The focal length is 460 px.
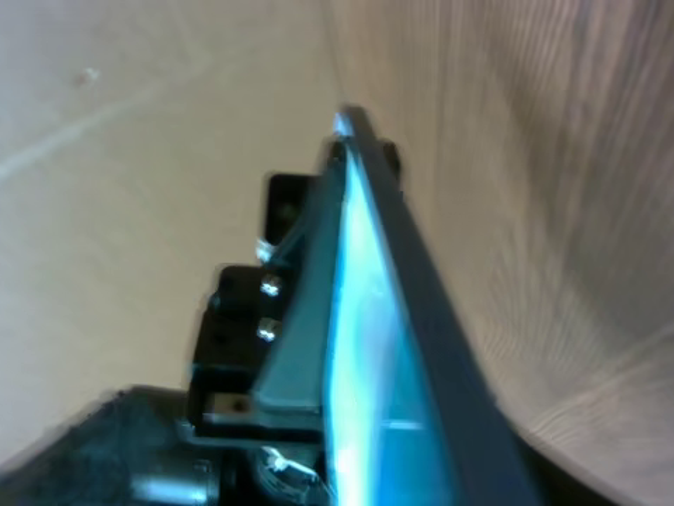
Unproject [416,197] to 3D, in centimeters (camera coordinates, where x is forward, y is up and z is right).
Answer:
(50.8, 6.1, 8.6)

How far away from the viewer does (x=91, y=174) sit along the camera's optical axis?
1.414 ft

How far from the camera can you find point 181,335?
0.724m

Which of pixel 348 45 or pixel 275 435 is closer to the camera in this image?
pixel 275 435

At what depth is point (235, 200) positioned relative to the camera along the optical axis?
56.5 centimetres

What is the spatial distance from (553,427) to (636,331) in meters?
0.271

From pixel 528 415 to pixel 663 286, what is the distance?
0.368 metres

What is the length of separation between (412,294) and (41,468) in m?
0.061

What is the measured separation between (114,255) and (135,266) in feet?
0.123

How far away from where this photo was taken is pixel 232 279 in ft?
0.601

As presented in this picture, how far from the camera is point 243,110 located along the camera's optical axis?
1.549ft

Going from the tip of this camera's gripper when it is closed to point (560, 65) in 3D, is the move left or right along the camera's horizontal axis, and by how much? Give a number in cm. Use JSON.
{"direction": "right", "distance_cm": 12.3}

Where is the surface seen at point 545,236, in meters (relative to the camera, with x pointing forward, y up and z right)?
(0.341, 0.012, 0.150)

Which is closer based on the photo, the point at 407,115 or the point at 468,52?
the point at 468,52

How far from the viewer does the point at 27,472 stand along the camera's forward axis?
0.185 ft

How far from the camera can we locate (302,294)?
0.135m

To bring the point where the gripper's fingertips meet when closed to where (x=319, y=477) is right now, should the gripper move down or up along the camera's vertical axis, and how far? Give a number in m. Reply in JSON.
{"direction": "down", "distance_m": 0.055}

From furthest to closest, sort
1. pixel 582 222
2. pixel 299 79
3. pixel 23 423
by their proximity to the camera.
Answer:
pixel 23 423, pixel 299 79, pixel 582 222

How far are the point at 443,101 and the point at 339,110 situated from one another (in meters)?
0.214

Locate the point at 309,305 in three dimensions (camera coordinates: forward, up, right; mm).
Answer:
(135, -16, -8)

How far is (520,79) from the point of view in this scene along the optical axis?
273 millimetres

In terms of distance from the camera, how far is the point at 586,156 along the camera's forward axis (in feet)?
0.864

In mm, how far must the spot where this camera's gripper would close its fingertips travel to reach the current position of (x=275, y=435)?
70

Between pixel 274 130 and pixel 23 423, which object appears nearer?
pixel 274 130

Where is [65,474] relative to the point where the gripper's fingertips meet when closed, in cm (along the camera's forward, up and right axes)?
(-3.4, 0.4, -3.0)

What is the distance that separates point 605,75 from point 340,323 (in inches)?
7.46

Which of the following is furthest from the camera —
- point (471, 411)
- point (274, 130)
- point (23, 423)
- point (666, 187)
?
point (23, 423)
